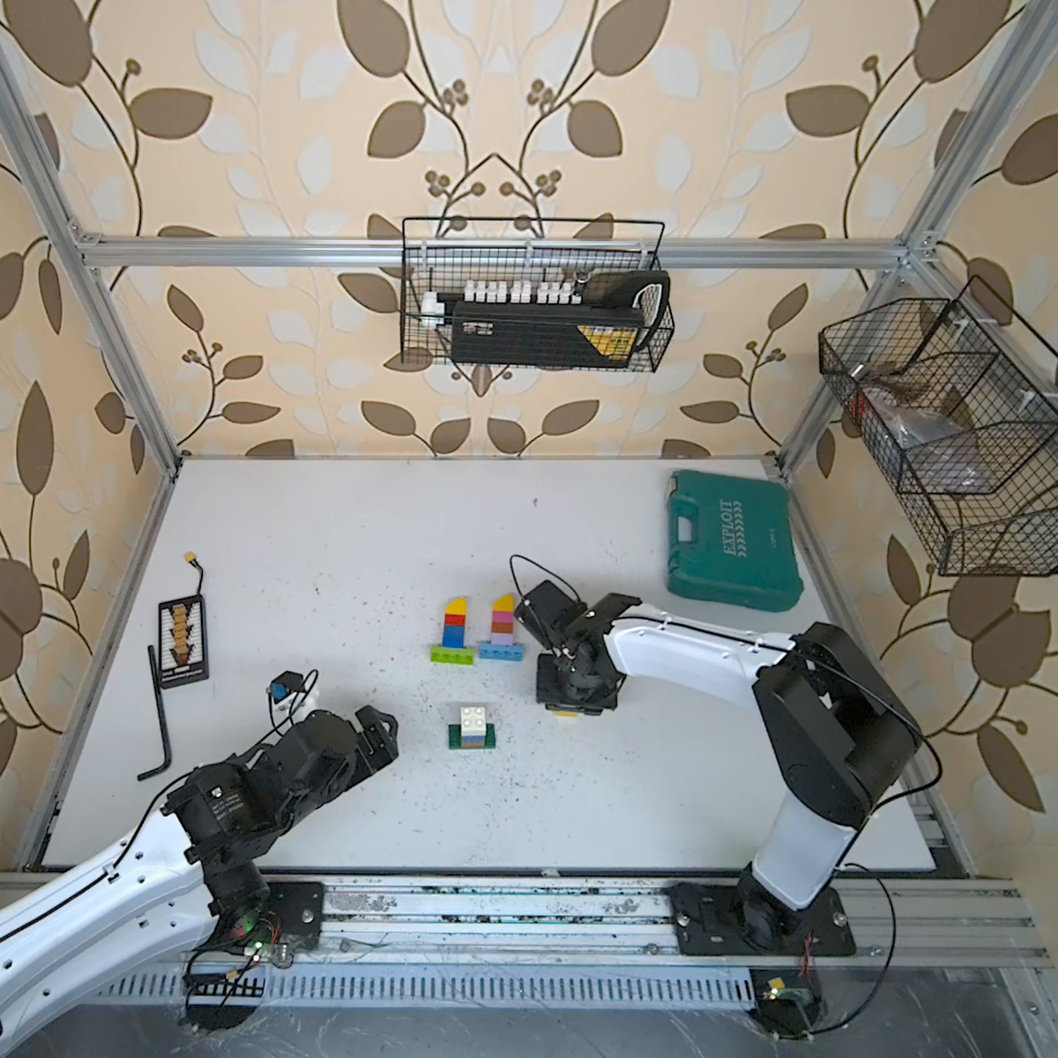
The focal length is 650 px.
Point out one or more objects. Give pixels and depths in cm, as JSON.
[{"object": "dark green lego brick", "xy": [490, 741], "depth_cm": 88.3}, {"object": "lime green lego brick", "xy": [438, 655], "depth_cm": 95.9}, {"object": "plastic bag in basket", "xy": [940, 436], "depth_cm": 69.7}, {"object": "black hex key", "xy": [156, 683], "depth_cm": 94.2}, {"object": "black box in basket", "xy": [601, 327], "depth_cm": 84.4}, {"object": "black bit holder card", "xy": [182, 625], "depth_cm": 99.2}]
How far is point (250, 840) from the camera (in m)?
0.557
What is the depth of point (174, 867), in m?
0.518
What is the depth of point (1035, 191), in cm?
75.4
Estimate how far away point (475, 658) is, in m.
0.964
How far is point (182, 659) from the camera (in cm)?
95.0
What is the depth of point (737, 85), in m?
0.786
